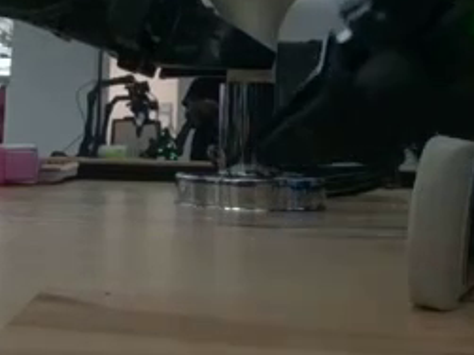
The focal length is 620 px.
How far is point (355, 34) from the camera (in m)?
0.353
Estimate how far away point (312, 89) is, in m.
0.360
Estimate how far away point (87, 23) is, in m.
0.398
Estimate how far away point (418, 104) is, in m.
0.242
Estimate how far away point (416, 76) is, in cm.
24.0
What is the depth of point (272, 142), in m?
0.336
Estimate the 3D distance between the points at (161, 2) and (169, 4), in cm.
0.5
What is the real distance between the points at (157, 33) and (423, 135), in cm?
17.1
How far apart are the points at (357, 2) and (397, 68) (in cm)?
14.5
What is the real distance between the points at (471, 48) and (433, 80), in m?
0.068
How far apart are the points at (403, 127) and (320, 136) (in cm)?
7.9
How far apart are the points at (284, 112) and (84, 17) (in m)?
0.140
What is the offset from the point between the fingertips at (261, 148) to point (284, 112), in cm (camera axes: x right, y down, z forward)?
1.4, -2.1, 0.5
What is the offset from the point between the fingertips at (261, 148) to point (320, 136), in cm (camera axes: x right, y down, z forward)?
2.5, -0.9, -3.7
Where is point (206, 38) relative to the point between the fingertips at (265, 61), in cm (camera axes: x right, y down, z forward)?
-4.1, -1.3, -2.7
